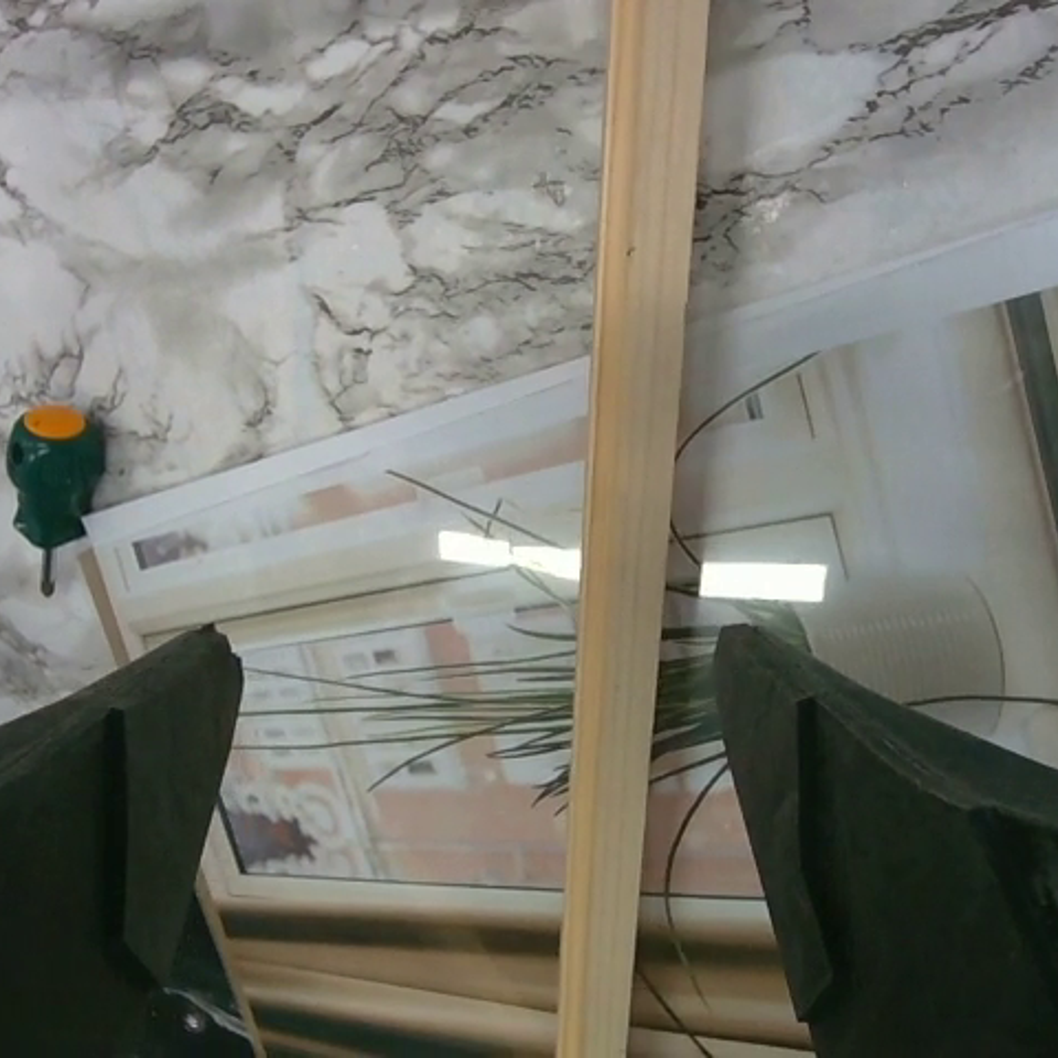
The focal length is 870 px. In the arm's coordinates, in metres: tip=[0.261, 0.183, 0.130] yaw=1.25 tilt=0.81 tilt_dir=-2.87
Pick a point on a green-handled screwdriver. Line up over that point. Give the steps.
Green-handled screwdriver: pixel (56, 441)
Spot straight below the gripper: (666, 536)
Error right in the image ≈ -0.245 m
Error up in the image ≈ 0.014 m
Image right, in the arm's axes = (cos(yaw), sin(yaw)) = (cos(1.25), sin(1.25)) = (0.315, 0.949)
Image up, in the arm's axes = (-sin(yaw), cos(yaw)) = (-0.949, 0.315)
Move = error right × image right + error up × image up = -0.245 × (0.315, 0.949) + 0.014 × (-0.949, 0.315) = (-0.090, -0.228) m
Goal = tip + move = (0.261, 0.183) + (-0.090, -0.228) = (0.171, -0.045) m
Distance to move = √((-0.090)² + (-0.228)²) = 0.245 m
Lined up already (within 0.02 m)? 0.245 ≥ 0.02, so no
